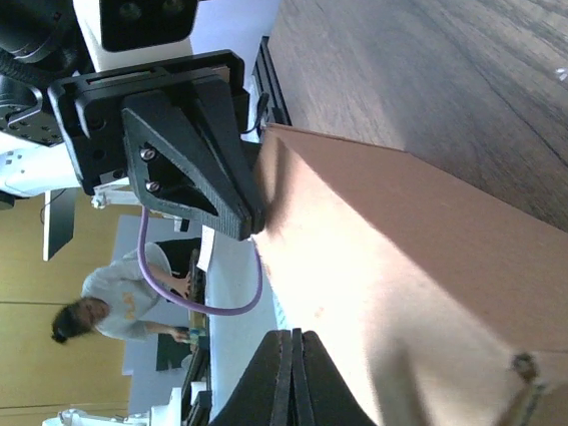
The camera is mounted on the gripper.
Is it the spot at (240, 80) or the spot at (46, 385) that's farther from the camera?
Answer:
spot at (46, 385)
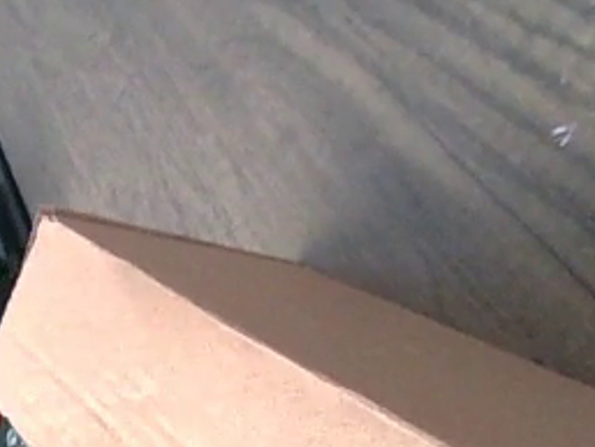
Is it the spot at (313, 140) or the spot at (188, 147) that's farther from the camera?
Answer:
spot at (188, 147)
